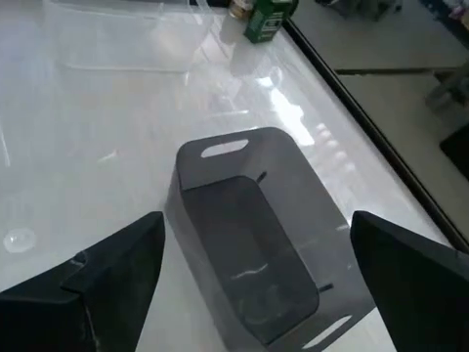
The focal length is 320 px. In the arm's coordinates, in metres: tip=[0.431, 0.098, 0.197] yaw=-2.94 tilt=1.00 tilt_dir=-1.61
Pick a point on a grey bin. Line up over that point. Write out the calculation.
Grey bin: pixel (257, 244)
Where the gripper would land: (161, 326)
Gap right in the image ~ 0.095 m
Gap up in the image ~ 0.089 m
Image right, in the arm's axes = (cos(yaw), sin(yaw)) = (cos(-2.94), sin(-2.94)) = (-0.980, -0.200)
Image up, in the arm's axes = (-sin(yaw), cos(yaw)) = (0.200, -0.980)
Move = gap right * image right + gap up * image up = 0.095 * (-0.980, -0.200) + 0.089 * (0.200, -0.980) = (-0.075, -0.106) m
Goal = tip + move = (0.431, 0.098) + (-0.075, -0.106) = (0.356, -0.008) m
Distance to move = sqrt((-0.075)**2 + (-0.106)**2) = 0.130 m
Lined up to begin with (within 0.02 m)? 0.130 >= 0.02, so no
